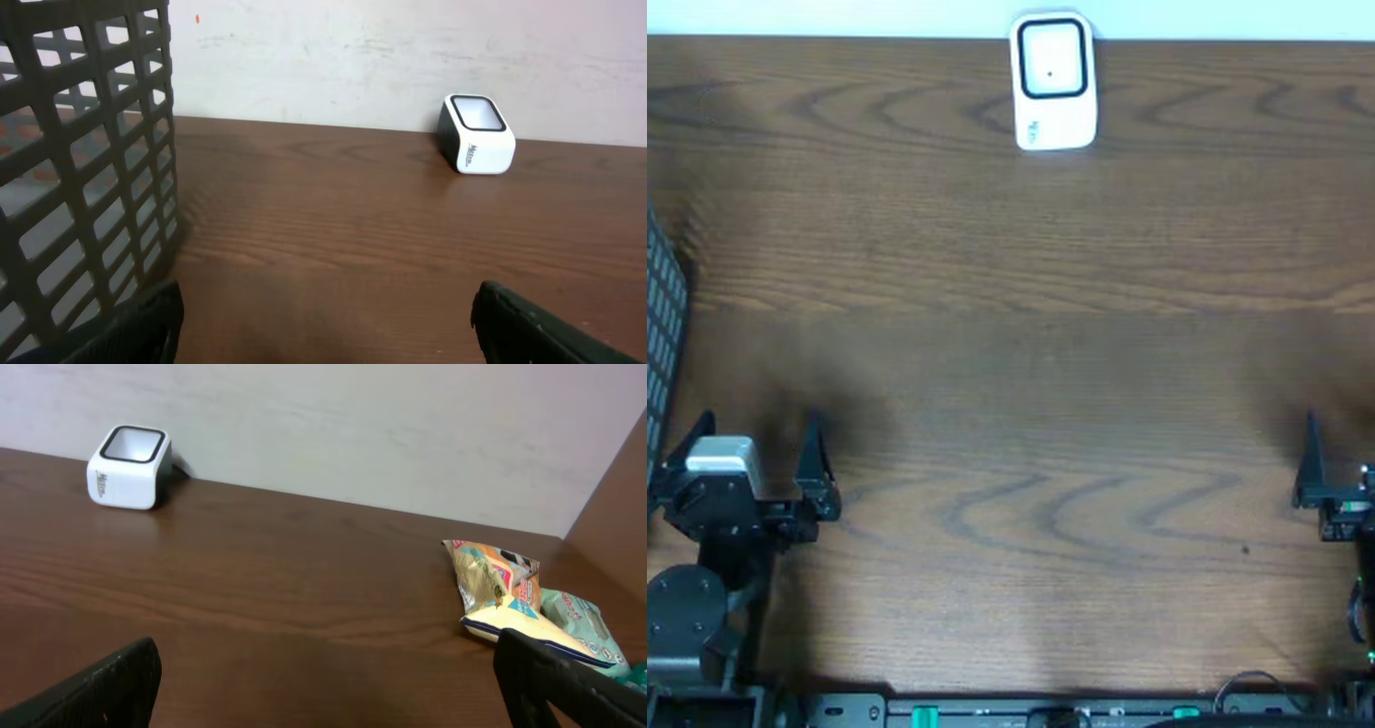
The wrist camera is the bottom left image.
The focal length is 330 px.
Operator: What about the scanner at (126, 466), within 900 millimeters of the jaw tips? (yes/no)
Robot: Yes
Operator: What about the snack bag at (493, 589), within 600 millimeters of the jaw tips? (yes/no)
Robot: Yes
